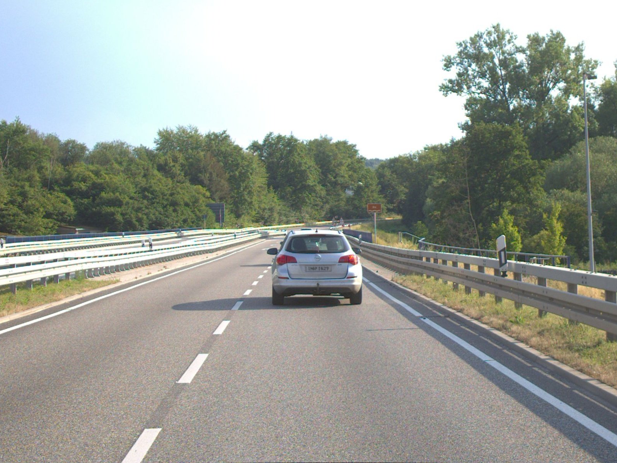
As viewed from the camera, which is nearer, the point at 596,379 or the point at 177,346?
the point at 596,379

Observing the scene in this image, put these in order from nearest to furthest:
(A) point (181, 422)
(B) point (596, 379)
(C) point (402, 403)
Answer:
(A) point (181, 422)
(C) point (402, 403)
(B) point (596, 379)

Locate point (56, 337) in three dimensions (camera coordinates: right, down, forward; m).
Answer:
(-3.91, 1.63, 20.52)

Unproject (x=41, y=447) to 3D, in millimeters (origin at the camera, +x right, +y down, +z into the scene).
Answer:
(-1914, 1538, 9523)

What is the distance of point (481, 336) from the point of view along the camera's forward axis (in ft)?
65.6

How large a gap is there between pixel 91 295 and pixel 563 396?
22534mm

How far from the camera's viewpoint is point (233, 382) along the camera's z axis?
14.0m

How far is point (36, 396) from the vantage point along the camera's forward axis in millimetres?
12689

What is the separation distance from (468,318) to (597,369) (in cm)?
949

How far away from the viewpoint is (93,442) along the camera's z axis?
9914 mm

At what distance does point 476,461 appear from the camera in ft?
29.3

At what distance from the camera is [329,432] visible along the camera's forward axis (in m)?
10.4

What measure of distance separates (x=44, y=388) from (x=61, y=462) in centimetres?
458

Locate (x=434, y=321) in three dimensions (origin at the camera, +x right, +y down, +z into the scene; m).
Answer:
(2.29, 1.64, 24.03)

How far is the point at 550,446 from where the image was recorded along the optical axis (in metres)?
9.65

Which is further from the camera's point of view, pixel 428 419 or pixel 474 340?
pixel 474 340

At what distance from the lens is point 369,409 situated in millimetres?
11702

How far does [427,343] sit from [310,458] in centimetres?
1012

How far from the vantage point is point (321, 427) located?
10735 mm

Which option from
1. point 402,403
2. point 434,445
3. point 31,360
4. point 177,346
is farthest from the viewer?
point 177,346

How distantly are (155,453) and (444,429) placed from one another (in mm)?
2484

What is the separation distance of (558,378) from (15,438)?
20.0 ft
